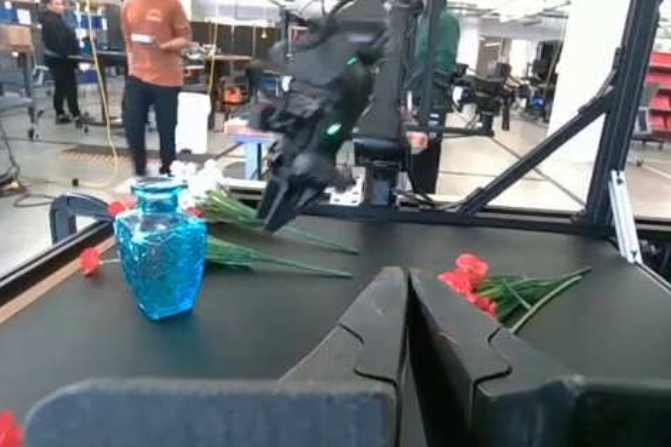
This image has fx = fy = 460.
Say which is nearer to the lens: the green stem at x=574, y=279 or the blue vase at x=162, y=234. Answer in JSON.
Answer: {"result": "blue vase"}
